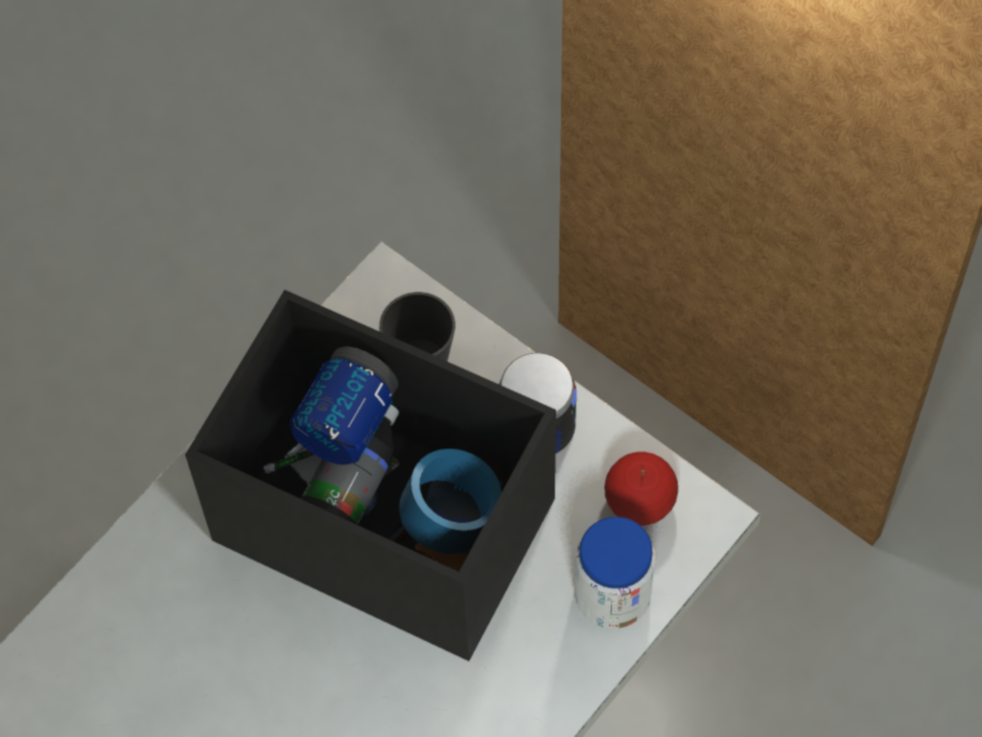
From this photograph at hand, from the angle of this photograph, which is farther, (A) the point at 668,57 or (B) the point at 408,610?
(A) the point at 668,57

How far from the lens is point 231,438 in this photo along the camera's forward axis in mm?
2469

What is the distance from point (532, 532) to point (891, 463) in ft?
2.354

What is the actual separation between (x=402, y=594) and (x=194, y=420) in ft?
3.492

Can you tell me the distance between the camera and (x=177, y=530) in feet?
8.481

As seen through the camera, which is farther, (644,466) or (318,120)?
(318,120)

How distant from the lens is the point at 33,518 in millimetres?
3374

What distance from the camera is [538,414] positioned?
2.403 meters

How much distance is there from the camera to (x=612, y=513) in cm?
258.4

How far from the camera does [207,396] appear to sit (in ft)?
11.320

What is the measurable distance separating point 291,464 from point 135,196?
3.822 ft

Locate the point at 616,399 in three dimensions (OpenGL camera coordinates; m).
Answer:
(0.174, -0.043, -3.437)

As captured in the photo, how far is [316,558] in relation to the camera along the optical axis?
2461mm

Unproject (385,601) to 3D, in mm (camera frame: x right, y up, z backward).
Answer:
(-106, -233, -2476)

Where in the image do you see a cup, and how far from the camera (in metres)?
[420,322], 2.647 metres

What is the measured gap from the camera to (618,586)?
2.425m

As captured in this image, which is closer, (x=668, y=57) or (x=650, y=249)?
(x=668, y=57)

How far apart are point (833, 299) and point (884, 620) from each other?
59.6cm

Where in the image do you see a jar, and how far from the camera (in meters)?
[344,406], 2.397 meters
